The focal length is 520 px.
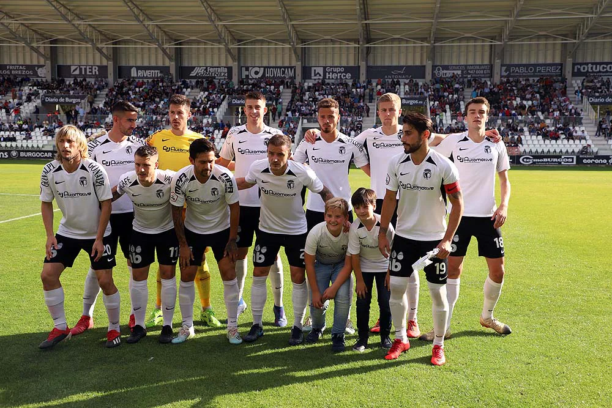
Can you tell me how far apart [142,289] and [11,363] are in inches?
49.7

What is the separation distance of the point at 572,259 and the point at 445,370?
4957mm

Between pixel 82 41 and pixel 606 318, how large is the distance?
4781 cm

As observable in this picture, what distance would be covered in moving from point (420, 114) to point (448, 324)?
6.83ft

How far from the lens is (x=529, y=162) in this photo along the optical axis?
3061cm

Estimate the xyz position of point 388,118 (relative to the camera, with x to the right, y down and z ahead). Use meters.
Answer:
(0.88, -0.91, 5.50)

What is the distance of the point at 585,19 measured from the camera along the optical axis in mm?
36688

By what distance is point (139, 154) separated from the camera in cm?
480

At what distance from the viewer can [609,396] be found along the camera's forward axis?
3.92m

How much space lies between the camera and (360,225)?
490 cm

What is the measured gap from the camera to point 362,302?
4.89 metres

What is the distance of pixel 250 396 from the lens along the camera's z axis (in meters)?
3.96

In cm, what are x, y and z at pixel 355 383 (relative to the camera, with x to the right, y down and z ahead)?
(40, 145, 418)

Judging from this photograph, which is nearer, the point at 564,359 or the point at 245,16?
the point at 564,359

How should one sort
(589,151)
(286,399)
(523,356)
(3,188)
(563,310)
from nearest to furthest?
(286,399)
(523,356)
(563,310)
(3,188)
(589,151)

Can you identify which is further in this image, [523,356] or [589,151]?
[589,151]

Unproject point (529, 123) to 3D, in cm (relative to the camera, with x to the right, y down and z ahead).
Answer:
(1462, -524, 3378)

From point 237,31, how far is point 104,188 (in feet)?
127

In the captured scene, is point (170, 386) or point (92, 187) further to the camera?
point (92, 187)

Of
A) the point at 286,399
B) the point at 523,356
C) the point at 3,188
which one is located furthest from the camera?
the point at 3,188

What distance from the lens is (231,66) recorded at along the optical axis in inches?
1764

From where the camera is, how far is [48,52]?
4547cm

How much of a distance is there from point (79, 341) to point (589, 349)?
15.9 ft
